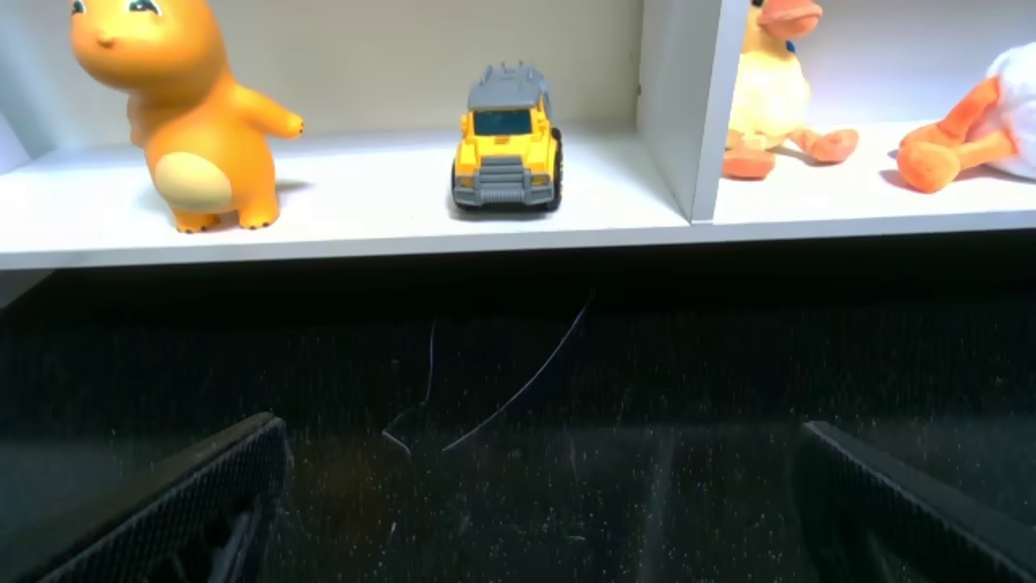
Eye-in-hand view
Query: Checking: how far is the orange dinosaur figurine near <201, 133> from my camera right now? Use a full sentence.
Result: Along the camera's viewing axis, the orange dinosaur figurine near <201, 133> is 285 millimetres out.
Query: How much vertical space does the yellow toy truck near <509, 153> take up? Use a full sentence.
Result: As it sits, the yellow toy truck near <509, 153> is 70 millimetres tall.
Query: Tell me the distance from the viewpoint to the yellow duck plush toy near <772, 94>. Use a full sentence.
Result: The yellow duck plush toy near <772, 94> lies at roughly 339 millimetres from the camera.
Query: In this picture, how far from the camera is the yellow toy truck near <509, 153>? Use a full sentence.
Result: Seen from the camera, the yellow toy truck near <509, 153> lies at a depth of 282 millimetres.
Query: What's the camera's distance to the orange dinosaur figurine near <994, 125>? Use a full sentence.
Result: From the viewpoint of this photo, the orange dinosaur figurine near <994, 125> is 318 millimetres away.
